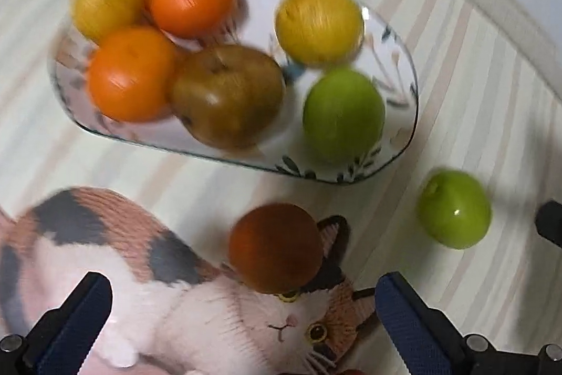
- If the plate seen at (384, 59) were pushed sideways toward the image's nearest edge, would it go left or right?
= right
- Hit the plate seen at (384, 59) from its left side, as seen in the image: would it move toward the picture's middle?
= no
